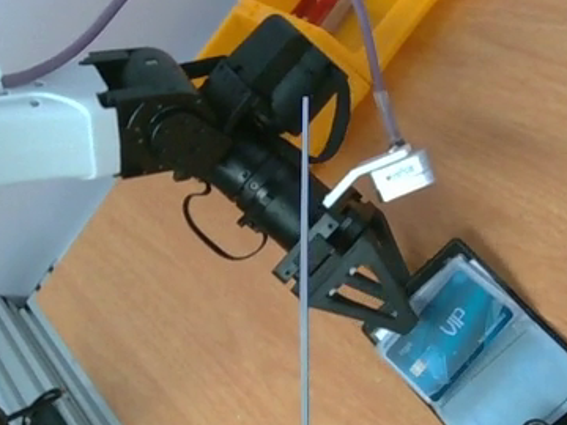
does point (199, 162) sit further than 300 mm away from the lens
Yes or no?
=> Yes.
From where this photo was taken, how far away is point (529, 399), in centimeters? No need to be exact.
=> Maybe 41 cm.
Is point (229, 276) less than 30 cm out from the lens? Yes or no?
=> No.
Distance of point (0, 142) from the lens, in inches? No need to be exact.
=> It's about 14 in away.
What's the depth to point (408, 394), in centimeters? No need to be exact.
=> Around 47 cm.
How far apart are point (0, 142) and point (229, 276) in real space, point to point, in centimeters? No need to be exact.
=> Best guess: 30 cm.
